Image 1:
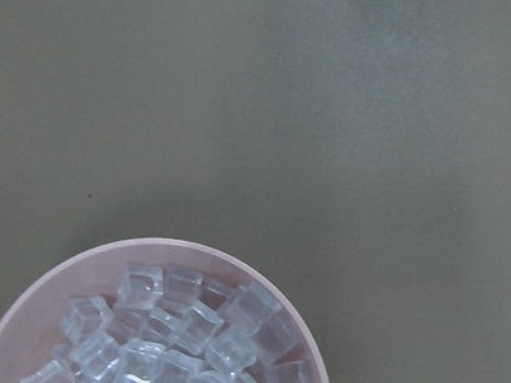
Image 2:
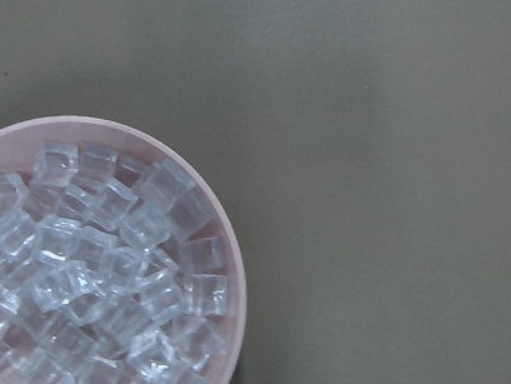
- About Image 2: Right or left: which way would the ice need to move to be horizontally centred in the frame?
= right
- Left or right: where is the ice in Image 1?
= left
